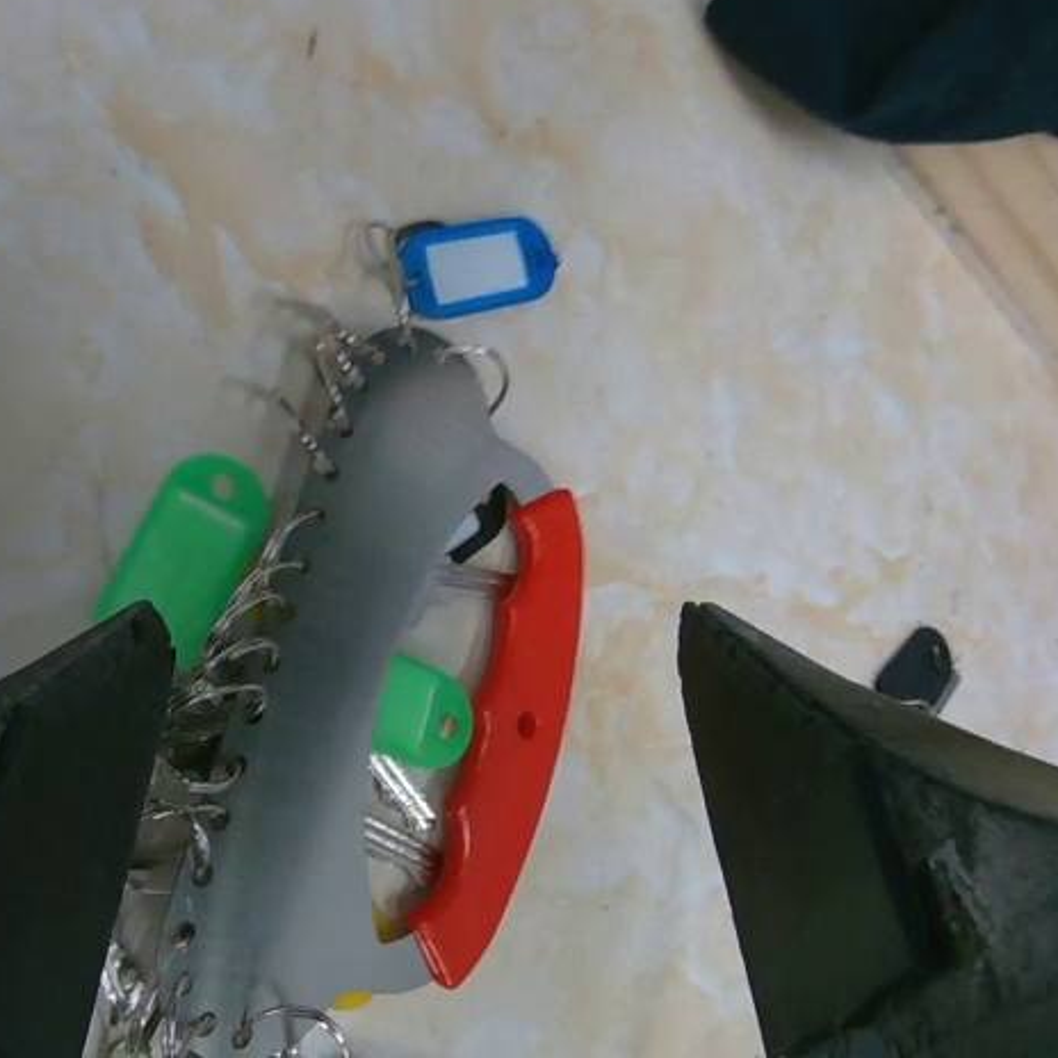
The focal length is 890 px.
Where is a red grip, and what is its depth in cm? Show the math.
Location: (523, 703)
Edge pixels: (445, 986), (570, 496)
Size in the image = √((570 − 445)² + (986 − 496)²) = 506 px
Real size ≈ 11.5 cm
Distance from the camera = focal length × real size / size in the image = 890 × 11.5 / 506 = 20.2 cm
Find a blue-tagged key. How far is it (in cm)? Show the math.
Location: (486, 265)
Edge pixels: (474, 222), (481, 311)
Size in the image = √((481 − 474)² + (311 − 222)²) = 89 px
Real size ≈ 2.2 cm
Distance from the camera = focal length × real size / size in the image = 890 × 2.2 / 89 = 22.0 cm
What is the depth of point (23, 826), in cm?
9.5
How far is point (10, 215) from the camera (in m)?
0.170
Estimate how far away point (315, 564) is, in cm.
17.9
